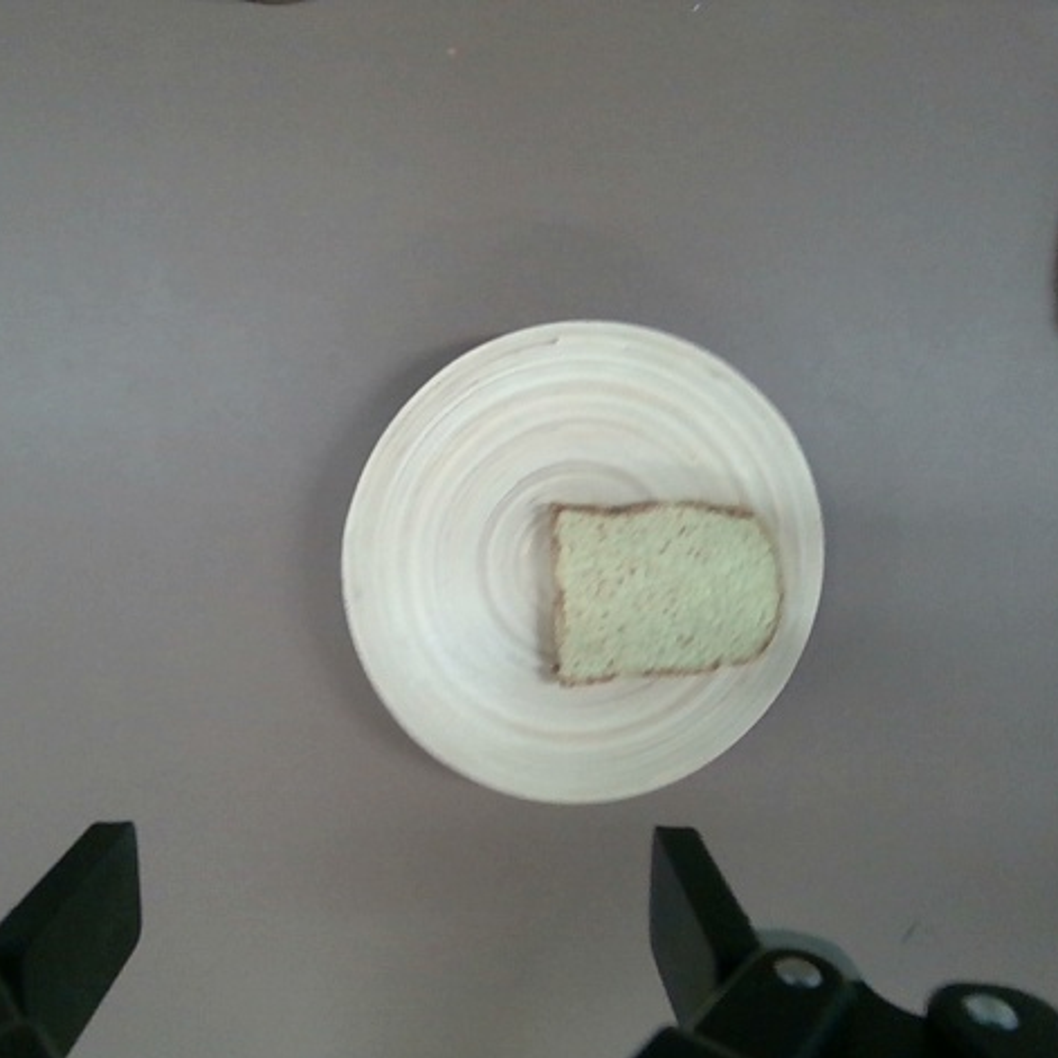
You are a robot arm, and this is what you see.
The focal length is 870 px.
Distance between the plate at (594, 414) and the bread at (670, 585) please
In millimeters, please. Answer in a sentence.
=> The distance separating the plate at (594, 414) and the bread at (670, 585) is roughly 118 mm.
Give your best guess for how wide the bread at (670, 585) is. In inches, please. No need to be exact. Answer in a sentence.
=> The width across the bread at (670, 585) works out to 6 in.
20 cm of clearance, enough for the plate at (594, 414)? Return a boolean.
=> False
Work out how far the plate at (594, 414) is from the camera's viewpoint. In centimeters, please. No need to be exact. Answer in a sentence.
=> The plate at (594, 414) lies at roughly 55 cm from the camera.
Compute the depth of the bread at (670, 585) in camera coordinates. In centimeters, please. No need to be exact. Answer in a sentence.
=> Seen from the camera, the bread at (670, 585) lies at a depth of 55 cm.
